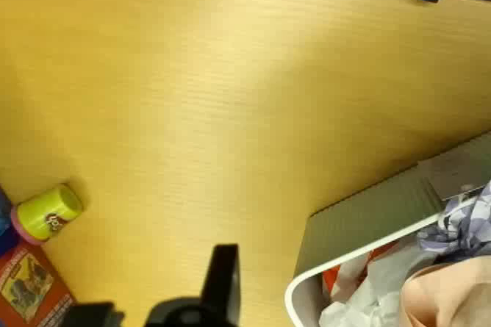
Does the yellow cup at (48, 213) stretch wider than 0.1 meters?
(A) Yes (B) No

(B)

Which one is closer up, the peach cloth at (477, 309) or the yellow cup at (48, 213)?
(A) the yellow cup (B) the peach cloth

(B)

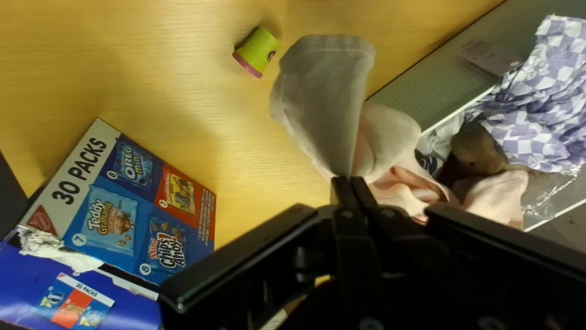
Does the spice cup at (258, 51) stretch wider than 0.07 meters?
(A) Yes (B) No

(B)

